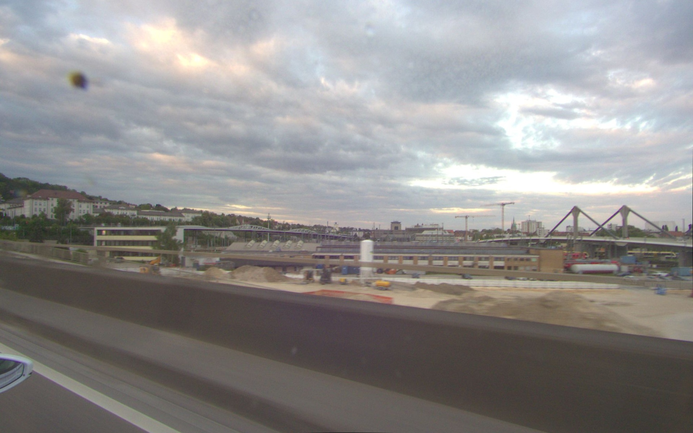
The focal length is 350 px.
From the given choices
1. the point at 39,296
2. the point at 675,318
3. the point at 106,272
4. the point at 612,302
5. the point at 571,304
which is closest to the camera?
the point at 106,272

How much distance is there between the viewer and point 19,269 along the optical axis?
745 cm

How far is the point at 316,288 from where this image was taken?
66.5 metres

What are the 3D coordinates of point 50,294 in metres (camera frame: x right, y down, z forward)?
(-5.40, 1.25, 6.46)

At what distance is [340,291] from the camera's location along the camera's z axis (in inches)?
2330

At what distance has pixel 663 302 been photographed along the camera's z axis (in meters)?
66.9

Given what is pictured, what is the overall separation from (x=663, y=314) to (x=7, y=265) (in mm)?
70838

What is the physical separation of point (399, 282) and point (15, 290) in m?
70.6

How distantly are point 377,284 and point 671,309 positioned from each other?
159 ft

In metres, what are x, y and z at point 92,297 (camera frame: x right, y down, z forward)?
(-4.04, 1.14, 5.63)

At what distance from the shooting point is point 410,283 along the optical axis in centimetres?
7301

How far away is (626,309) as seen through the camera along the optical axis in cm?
5422

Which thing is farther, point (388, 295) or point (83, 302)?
point (388, 295)

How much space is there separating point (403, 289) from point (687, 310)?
44747 mm

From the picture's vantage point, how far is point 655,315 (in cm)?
5037

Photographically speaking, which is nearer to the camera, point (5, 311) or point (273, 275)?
point (5, 311)

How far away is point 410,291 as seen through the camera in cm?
6733

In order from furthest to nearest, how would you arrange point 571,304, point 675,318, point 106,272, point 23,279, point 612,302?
point 612,302, point 675,318, point 571,304, point 23,279, point 106,272

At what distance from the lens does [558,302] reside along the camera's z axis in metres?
38.3

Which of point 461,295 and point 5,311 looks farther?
point 461,295

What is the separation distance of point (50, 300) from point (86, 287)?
1175 millimetres

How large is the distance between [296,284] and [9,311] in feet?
220

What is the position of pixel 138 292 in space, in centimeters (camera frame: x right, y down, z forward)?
(-294, 94, 498)
